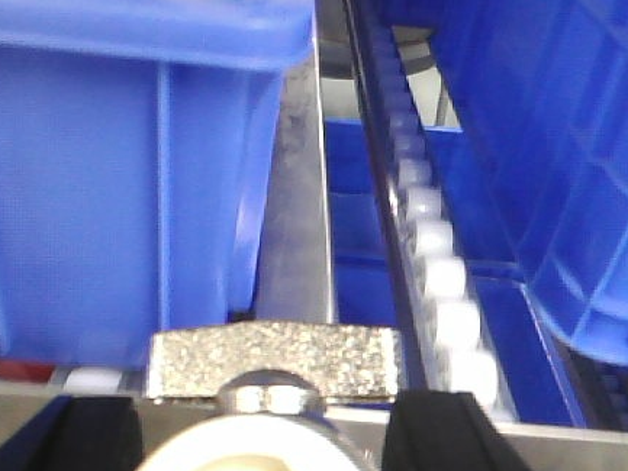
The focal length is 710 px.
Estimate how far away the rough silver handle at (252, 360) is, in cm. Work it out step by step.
Actual span ≈ 3.6 cm
Edge pixels: (150, 357), (398, 365)
Span in the image = √((398 - 150)² + (365 - 357)²) = 248 px
Depth = focal length · actual span / span in the image = 710 · 3.6 / 248 = 10.3 cm
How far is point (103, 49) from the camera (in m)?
0.197
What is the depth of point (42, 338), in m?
0.292
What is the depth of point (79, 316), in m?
0.284
